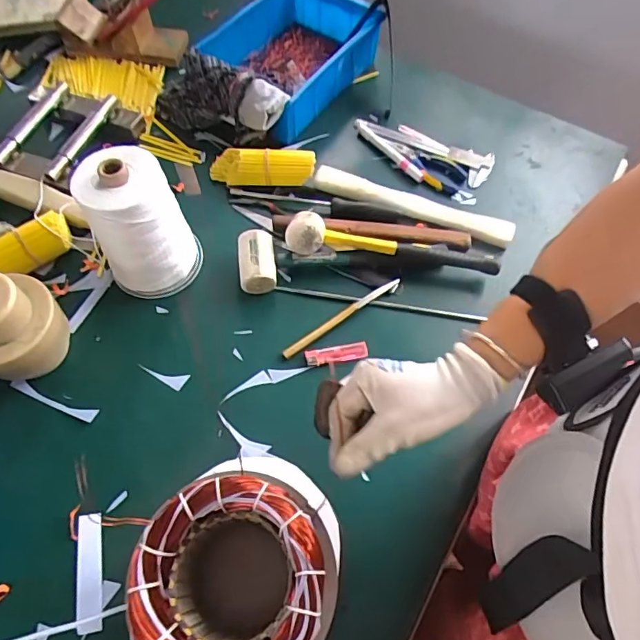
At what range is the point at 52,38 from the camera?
880 mm

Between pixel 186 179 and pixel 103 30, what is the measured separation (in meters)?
0.36

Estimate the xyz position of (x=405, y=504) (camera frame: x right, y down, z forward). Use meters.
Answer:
(0.096, 0.207, 0.546)

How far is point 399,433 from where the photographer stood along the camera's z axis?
34.8cm

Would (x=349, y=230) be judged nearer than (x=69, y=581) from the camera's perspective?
No

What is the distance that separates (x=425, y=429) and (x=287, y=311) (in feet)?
1.12

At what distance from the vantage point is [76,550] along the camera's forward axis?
50.8 cm

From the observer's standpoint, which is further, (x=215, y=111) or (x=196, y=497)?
(x=215, y=111)

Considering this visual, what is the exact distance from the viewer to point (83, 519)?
1.702ft

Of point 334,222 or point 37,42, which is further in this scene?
point 37,42

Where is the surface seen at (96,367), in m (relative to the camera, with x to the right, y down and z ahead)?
(-0.280, 0.059, 0.609)

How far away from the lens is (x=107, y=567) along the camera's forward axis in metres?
0.50

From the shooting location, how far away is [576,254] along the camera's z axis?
0.37 m

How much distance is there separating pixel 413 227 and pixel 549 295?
1.202 feet

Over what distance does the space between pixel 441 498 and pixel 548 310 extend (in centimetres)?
28.1

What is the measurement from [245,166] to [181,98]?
184 millimetres

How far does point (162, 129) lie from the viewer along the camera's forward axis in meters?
0.82

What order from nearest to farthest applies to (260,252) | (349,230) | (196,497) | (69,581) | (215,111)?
(196,497), (69,581), (260,252), (349,230), (215,111)

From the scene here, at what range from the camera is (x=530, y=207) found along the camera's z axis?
75.2cm

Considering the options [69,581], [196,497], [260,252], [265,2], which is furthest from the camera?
[265,2]

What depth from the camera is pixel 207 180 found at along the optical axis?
76.0 cm

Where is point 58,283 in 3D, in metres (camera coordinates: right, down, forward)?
(-0.357, -0.050, 0.664)

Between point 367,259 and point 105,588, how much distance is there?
488 mm
